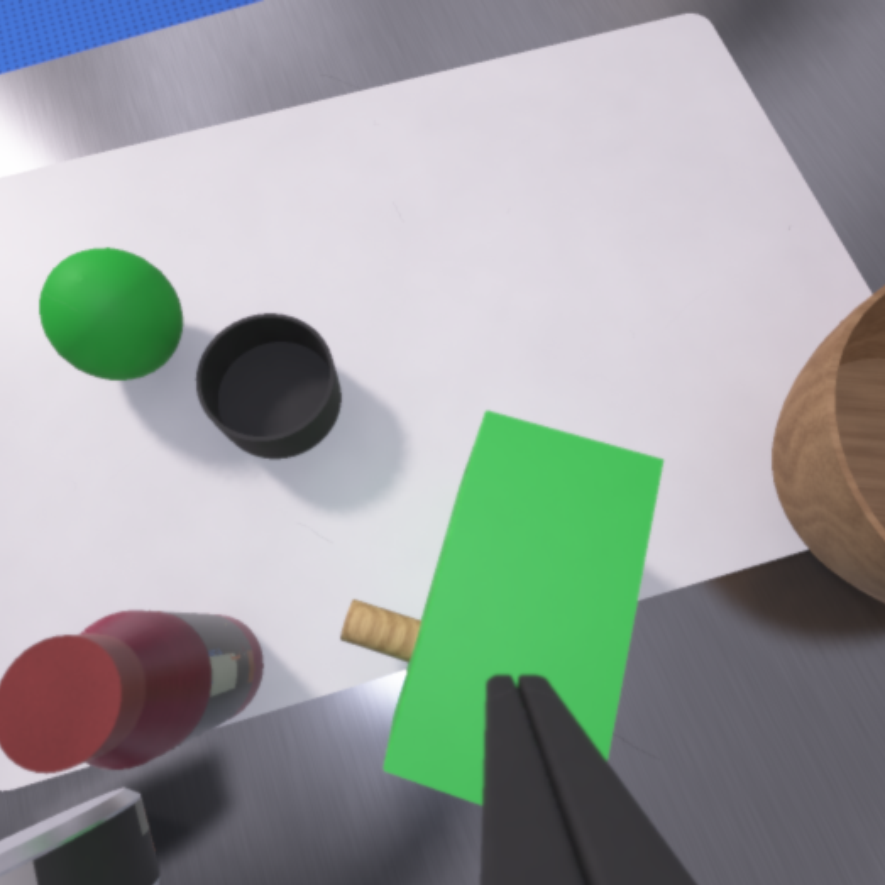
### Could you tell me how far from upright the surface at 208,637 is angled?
about 0°

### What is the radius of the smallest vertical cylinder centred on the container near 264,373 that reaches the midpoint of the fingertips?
about 14.2 centimeters

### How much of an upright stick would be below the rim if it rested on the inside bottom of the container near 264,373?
about 2.3 centimeters

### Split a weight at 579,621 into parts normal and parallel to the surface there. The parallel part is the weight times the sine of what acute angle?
about 0°

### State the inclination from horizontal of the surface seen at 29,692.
about 0°

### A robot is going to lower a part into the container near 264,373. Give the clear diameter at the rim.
about 5.5 centimeters

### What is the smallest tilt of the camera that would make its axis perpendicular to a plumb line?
about 72°

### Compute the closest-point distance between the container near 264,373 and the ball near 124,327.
about 1.6 centimeters

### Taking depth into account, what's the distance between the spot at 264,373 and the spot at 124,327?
about 6.3 centimeters

